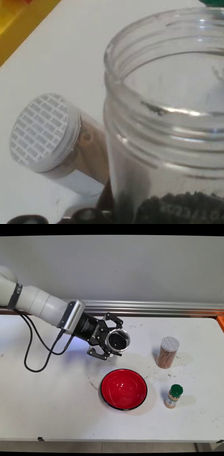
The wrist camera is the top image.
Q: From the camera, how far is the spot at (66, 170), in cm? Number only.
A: 37
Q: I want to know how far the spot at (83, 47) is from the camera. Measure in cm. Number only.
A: 58
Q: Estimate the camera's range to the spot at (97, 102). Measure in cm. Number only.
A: 52
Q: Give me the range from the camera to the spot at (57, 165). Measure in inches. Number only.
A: 14
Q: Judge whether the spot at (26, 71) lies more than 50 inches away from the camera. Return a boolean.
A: false
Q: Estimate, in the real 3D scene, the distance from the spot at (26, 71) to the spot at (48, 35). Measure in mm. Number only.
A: 59
